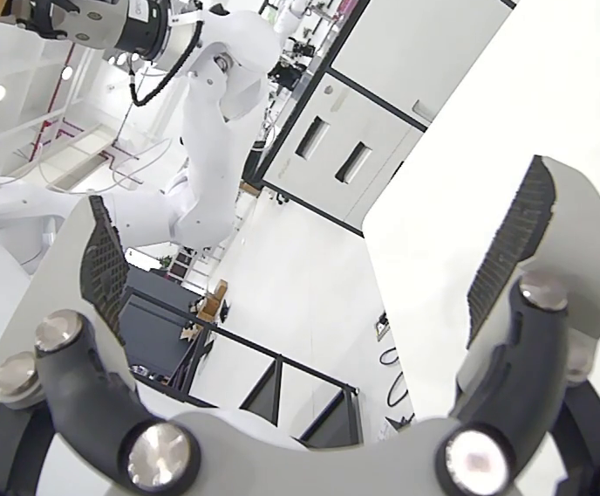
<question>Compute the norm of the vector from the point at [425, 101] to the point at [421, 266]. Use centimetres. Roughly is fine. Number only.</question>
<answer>58</answer>
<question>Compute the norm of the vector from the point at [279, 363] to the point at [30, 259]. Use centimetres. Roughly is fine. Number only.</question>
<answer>122</answer>
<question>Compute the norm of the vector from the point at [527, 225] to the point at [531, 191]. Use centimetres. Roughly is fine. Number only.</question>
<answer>1</answer>
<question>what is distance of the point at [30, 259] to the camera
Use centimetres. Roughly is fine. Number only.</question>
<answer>57</answer>
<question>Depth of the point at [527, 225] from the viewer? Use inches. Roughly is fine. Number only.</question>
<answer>4</answer>
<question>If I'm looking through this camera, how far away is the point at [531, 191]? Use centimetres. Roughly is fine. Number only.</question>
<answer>9</answer>
